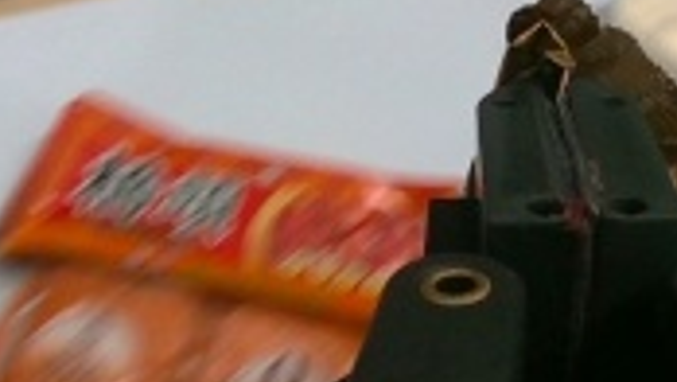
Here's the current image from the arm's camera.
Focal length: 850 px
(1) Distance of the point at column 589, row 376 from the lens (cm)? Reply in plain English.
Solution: 8 cm from the camera.
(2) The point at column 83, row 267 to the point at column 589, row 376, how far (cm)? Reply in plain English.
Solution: About 29 cm apart.
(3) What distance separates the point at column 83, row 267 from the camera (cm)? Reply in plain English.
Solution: Somewhere near 34 cm.
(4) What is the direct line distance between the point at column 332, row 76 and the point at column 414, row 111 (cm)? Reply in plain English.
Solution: 5 cm or so.
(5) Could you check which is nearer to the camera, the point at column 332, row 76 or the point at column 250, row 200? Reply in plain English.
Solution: Pretty sure it's the point at column 250, row 200.
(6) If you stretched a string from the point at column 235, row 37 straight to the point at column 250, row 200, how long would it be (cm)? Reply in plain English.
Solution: 14 cm
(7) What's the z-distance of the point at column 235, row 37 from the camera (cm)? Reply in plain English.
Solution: 49 cm, roughly.
